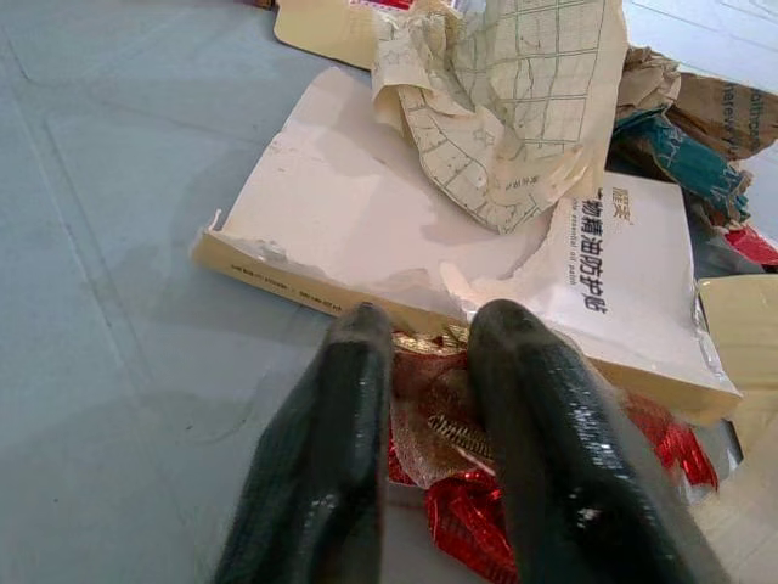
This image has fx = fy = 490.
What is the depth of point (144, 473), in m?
0.094
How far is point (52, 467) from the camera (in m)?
0.091
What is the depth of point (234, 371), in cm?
11.1
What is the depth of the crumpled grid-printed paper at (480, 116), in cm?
15.3
